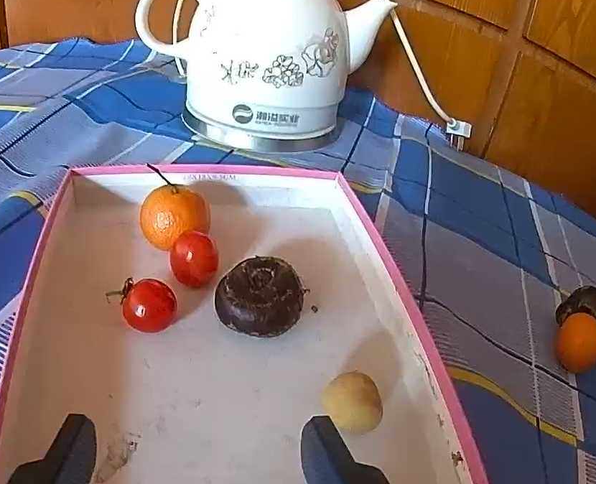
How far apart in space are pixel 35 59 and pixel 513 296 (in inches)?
26.28

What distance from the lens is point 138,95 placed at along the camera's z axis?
0.423 meters

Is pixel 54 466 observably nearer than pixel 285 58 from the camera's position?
Yes

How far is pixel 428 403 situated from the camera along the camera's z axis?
190 millimetres

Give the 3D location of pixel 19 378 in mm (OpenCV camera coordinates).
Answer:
(-112, 54, 147)

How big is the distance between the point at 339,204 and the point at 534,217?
0.860 feet

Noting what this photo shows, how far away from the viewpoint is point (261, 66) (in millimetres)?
339

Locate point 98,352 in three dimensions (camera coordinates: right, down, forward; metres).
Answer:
(-0.092, 0.051, 0.186)

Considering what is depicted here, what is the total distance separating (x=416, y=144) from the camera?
46.8 centimetres

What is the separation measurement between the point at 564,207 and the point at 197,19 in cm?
45.6

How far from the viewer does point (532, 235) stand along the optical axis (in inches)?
15.52

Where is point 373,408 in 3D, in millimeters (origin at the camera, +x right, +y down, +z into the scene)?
(34, 67, 173)

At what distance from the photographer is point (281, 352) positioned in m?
0.212

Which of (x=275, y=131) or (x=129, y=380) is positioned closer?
(x=129, y=380)

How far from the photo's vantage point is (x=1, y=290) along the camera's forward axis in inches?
7.83

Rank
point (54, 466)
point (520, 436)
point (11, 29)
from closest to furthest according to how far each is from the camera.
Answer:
point (54, 466) → point (520, 436) → point (11, 29)

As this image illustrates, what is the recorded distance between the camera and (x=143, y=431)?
0.529 feet

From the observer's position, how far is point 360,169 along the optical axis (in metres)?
0.386

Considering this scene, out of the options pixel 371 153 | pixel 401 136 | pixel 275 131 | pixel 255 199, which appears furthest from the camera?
pixel 401 136

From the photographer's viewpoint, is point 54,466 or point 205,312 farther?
point 205,312

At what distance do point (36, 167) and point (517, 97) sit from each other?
532 mm

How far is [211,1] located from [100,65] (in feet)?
0.876
